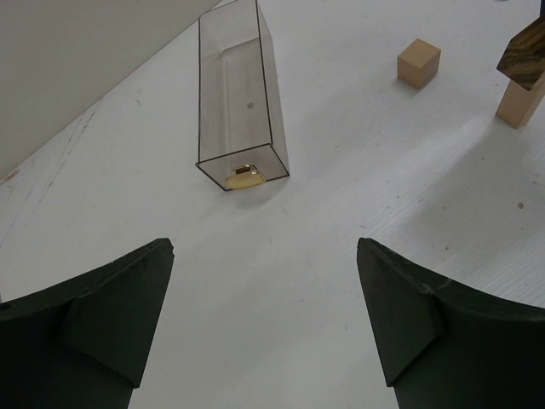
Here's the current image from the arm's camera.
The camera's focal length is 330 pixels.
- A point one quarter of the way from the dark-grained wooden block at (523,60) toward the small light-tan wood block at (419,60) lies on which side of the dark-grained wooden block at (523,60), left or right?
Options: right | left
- left
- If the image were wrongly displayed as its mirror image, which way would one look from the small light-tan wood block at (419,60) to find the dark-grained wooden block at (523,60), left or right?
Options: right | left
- left
